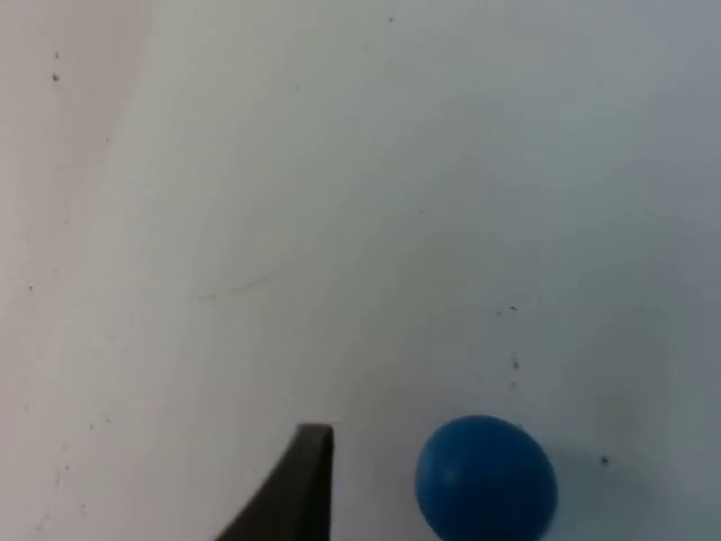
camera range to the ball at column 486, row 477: 0.210 meters
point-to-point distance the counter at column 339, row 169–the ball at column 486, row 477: 0.129 meters
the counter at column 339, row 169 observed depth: 0.271 meters
